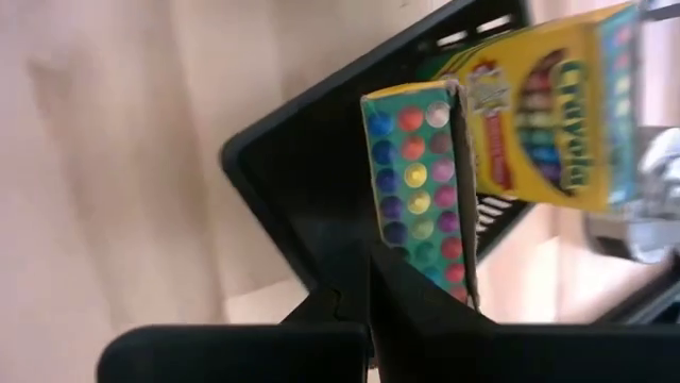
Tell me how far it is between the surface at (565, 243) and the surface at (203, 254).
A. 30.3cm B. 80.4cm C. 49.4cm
A
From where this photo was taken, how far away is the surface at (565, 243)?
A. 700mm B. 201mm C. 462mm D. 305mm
D
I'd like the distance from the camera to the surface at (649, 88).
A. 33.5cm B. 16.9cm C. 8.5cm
A
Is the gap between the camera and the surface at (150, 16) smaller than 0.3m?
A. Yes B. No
A
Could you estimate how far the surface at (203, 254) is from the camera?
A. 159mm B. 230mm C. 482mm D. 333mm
A
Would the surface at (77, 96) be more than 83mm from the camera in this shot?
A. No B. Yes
B
